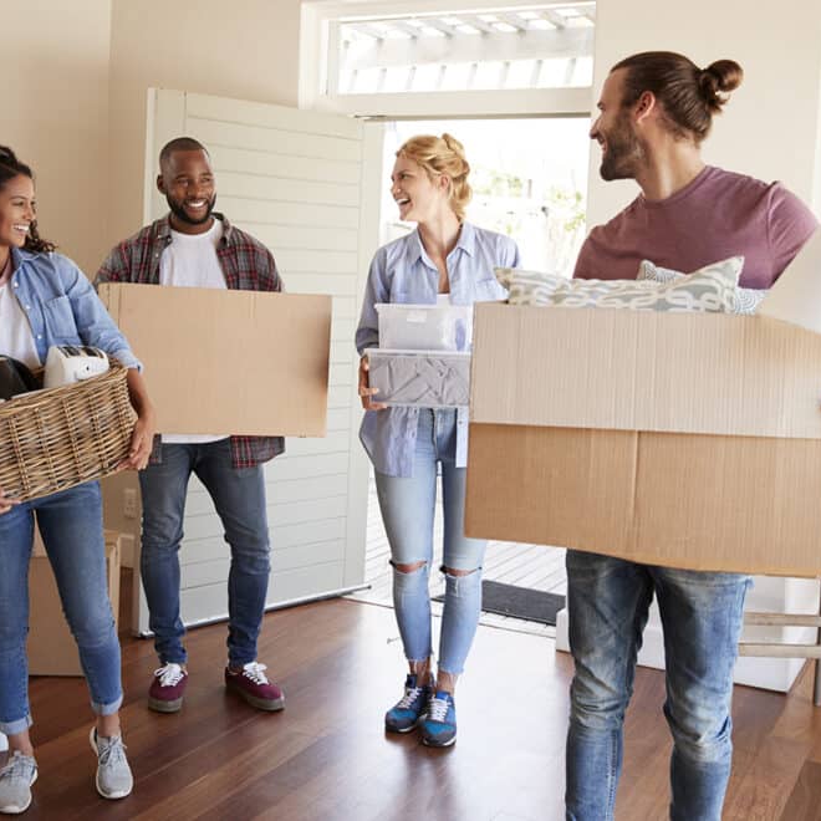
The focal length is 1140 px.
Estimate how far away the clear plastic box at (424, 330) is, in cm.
261.7
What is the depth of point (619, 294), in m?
1.616
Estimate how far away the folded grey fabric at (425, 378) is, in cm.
260.5
